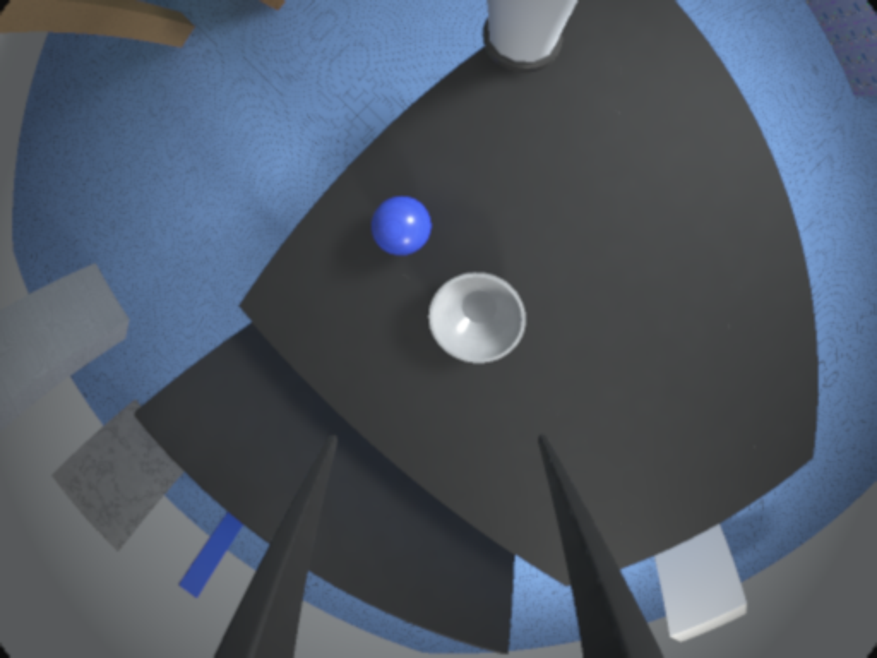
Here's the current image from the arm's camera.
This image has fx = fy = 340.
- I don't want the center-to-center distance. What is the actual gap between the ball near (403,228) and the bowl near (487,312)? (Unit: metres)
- 0.050 metres.
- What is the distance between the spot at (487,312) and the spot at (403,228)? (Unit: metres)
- 0.157 metres.
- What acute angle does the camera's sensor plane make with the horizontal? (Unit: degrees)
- 27 deg.
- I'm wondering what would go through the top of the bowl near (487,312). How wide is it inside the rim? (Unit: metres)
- 0.105 metres.
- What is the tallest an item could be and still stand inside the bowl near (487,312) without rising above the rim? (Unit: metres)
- 0.042 metres.
